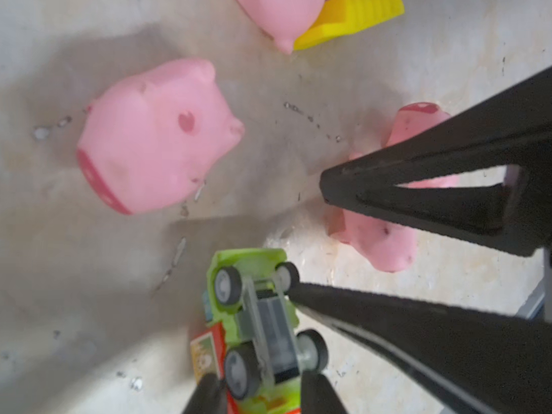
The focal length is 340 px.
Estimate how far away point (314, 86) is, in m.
0.14
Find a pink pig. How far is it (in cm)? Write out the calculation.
Location: (159, 128)
Edge pixels: (84, 174), (226, 102)
Size in pixels = sqrt((226 - 84)^2 + (174 - 102)^2) = 159 px
True size: about 4.0 cm
Distance = focal length * true size / size in pixels = 340 * 4.0 / 159 = 8.6 cm
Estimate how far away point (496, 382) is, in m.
0.06
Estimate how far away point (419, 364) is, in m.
0.07
